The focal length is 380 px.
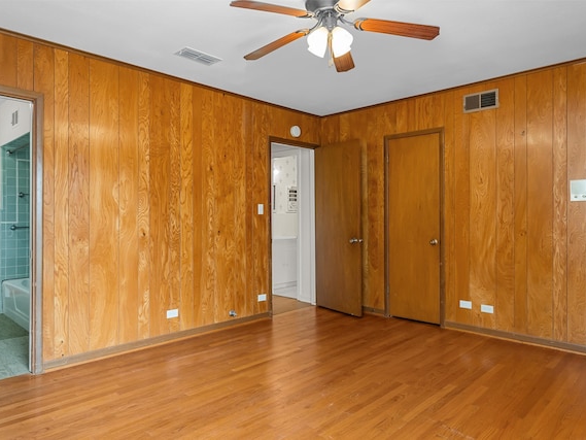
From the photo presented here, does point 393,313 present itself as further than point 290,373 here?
Yes

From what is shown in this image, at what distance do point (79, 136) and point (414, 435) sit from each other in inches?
133

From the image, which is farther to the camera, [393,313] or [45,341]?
[393,313]

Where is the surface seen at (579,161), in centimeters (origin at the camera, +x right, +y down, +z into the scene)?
(264, -54, 353)

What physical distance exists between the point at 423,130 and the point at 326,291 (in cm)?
242

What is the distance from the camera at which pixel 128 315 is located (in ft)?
11.7

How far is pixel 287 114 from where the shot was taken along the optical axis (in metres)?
5.08

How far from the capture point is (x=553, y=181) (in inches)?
144

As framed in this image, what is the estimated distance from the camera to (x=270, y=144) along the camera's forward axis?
4.90 metres

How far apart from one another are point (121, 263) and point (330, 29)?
2.67m

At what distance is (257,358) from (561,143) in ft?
11.4

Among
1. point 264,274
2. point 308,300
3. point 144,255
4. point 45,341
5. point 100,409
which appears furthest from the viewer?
point 308,300

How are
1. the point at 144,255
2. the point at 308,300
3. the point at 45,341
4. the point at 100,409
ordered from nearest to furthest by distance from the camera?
the point at 100,409, the point at 45,341, the point at 144,255, the point at 308,300

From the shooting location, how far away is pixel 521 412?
7.99 feet

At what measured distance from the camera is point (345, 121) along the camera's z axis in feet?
17.4

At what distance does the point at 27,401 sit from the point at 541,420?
334cm

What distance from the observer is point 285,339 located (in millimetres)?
3941

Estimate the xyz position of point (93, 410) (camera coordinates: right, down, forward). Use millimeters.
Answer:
(-1298, 1237, 2481)

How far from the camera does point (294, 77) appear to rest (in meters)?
3.91

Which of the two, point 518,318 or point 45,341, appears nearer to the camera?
point 45,341

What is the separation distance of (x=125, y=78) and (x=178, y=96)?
55 cm

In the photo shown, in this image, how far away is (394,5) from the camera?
2.54 meters

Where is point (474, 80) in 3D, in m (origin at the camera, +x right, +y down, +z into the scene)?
(1.92, -1.48, 4.06)
